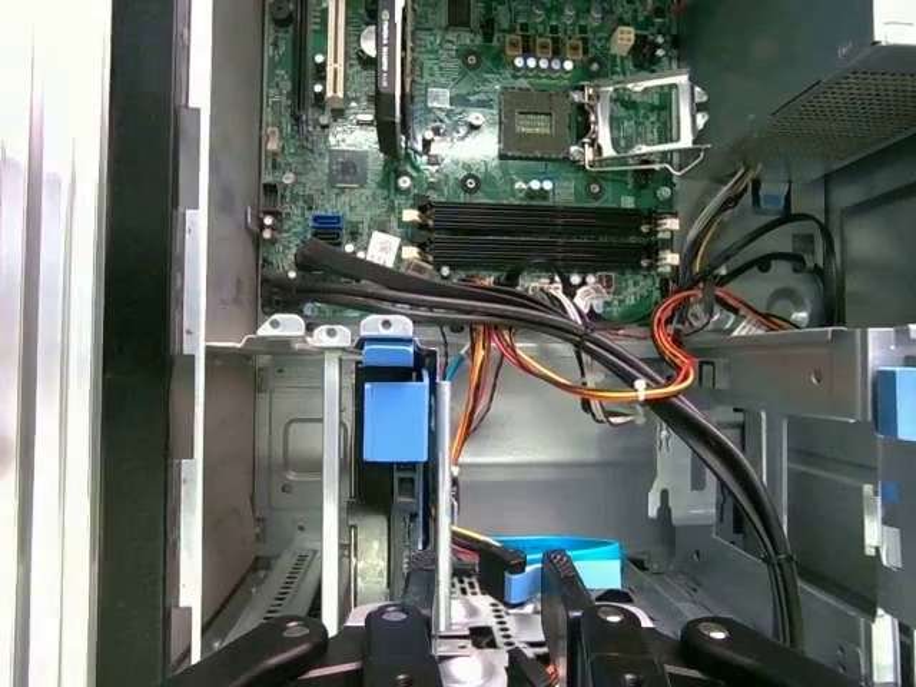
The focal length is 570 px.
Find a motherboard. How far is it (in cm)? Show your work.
Position in the image: (543, 143)
Edges: (261, 154), (651, 160)
Span in pixels = √((651 − 261)² + (160 − 154)²) = 390 px
Real span ≈ 22.9 cm
Depth = focal length × real span ÷ span in pixels = 570 × 22.9 ÷ 390 = 33.5 cm
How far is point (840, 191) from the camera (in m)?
0.350
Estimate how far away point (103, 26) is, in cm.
33.3
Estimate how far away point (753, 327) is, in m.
0.303
